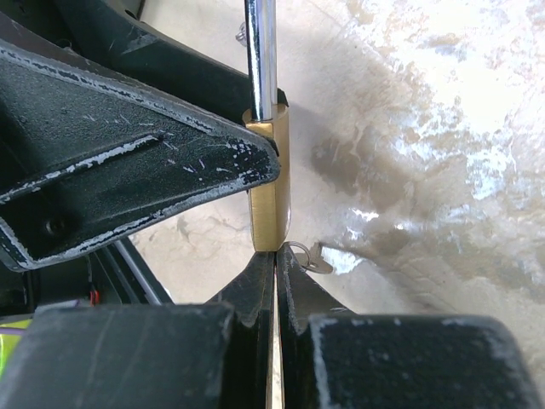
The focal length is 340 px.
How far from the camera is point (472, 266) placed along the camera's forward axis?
140mm

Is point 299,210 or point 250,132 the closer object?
point 250,132

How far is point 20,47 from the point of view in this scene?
0.078 m

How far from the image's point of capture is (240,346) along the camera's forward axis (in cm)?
4.3

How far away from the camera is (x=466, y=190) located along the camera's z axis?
0.141 meters

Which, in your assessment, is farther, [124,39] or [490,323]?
[124,39]

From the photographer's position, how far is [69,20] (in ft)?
0.466

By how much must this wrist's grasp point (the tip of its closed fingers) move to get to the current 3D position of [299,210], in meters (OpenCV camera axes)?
(0.014, -0.018, 0.055)

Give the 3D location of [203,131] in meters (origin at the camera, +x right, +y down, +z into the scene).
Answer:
(-0.021, -0.022, 0.094)

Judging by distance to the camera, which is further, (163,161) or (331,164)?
(331,164)

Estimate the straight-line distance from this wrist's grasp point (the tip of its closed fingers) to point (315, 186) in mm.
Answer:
60

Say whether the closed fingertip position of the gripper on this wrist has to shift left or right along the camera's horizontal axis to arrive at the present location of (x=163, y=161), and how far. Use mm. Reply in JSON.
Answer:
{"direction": "left", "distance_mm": 33}

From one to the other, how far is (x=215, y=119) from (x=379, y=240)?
0.109 meters

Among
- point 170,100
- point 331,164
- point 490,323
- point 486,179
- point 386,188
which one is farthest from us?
point 331,164

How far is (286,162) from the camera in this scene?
4.62 inches

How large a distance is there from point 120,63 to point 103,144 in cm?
7.3

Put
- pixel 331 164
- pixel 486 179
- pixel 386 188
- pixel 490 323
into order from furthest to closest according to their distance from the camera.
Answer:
pixel 331 164
pixel 386 188
pixel 486 179
pixel 490 323

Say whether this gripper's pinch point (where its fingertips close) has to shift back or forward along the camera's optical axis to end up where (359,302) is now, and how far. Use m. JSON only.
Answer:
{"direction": "forward", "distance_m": 0.027}

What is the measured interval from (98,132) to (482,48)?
0.148 m

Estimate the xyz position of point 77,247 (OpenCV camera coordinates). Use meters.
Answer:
(-0.061, 0.011, 0.101)

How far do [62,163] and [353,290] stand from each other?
5.65 inches

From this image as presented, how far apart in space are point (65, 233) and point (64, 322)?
3.43 inches

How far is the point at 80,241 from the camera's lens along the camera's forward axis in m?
0.102

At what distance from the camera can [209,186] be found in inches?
4.03

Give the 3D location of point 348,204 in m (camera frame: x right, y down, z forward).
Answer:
(0.037, -0.003, 0.180)

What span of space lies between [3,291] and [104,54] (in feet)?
1.007

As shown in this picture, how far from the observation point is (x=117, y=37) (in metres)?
0.143
